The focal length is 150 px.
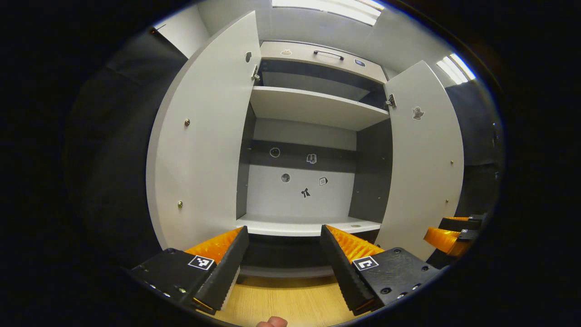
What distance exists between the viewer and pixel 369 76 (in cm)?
34.8

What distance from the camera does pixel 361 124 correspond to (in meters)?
0.504

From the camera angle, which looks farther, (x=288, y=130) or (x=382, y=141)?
(x=288, y=130)

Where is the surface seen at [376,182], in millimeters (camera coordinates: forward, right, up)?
(450, 309, -68)

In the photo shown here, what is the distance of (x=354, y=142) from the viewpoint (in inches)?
24.35

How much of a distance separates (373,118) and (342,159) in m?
0.258

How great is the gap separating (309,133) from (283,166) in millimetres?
195

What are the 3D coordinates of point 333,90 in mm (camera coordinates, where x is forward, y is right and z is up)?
(495, 180, 349)

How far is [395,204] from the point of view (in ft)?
1.069

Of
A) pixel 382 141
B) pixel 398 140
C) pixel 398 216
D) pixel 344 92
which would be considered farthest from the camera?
pixel 344 92

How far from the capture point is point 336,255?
0.088 m

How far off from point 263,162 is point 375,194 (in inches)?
17.76

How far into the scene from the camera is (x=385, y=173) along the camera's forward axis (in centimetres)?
40.2

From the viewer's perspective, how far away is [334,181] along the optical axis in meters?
0.611

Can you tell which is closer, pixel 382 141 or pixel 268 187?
pixel 382 141

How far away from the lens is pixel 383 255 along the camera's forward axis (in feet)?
0.203

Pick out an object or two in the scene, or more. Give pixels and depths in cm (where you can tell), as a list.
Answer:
- pale wooden floor [290,301]
- shoe cabinet [312,158]: 60.2 cm
- ceiling lights [336,6]
- dark handle [329,54]

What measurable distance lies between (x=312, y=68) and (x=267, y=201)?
59.0 cm
